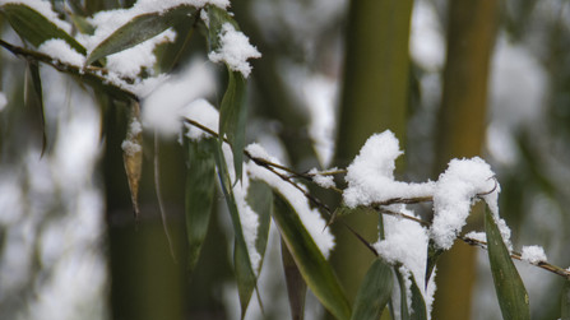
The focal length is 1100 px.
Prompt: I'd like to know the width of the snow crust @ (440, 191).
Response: around 4.4 centimetres

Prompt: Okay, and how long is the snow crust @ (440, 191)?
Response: around 8.5 centimetres

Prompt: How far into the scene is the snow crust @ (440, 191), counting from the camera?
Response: around 53.0 centimetres

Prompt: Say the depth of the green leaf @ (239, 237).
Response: around 55.2 centimetres

